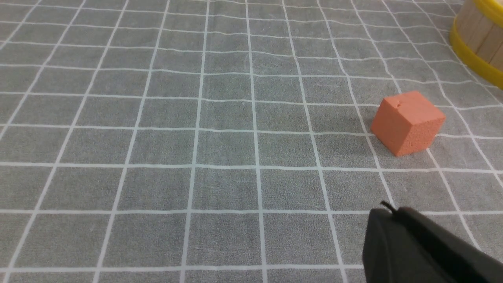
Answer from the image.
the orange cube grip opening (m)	0.054
